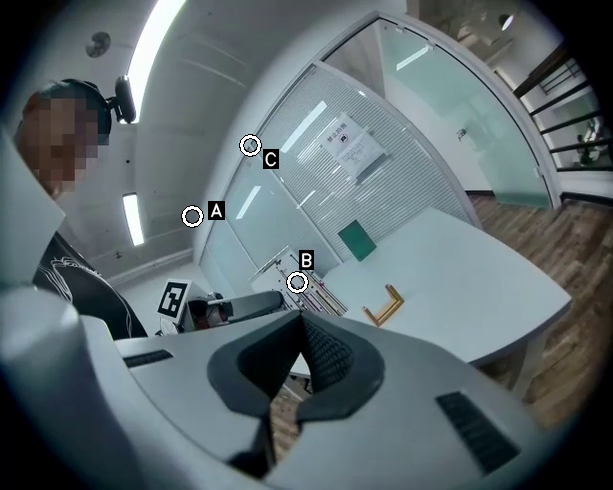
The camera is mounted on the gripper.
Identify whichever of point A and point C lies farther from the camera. Point A
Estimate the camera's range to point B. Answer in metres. 0.21 metres
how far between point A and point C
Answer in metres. 2.45 metres
